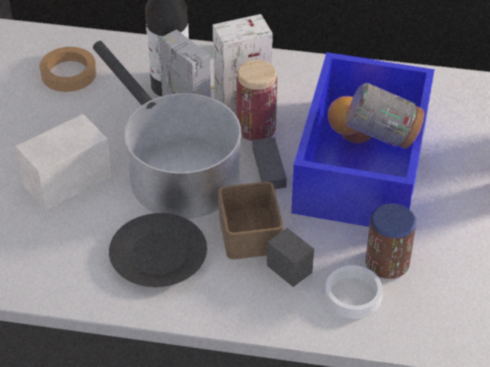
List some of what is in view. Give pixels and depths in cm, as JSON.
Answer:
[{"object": "bin", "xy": [249, 219], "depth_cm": 198.9}]

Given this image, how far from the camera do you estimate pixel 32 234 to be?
1.967 meters

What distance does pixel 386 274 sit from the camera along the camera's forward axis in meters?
1.890

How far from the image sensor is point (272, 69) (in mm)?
2053

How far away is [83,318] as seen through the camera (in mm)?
1842

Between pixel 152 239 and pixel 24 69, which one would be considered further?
pixel 24 69

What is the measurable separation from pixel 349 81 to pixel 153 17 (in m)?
0.380

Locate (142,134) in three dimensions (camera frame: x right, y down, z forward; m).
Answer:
(-0.182, -0.087, 2.062)

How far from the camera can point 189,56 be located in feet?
6.657

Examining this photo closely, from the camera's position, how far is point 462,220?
78.47 inches

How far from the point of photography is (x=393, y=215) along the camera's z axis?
185.1cm

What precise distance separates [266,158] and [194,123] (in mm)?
147

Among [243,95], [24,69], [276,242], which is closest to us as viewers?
[276,242]

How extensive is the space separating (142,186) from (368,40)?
876 mm

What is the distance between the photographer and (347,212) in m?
1.968

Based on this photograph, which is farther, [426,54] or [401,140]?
[426,54]

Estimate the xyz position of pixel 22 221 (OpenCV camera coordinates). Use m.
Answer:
(-0.383, 0.065, 1.987)

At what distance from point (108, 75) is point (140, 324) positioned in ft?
2.020
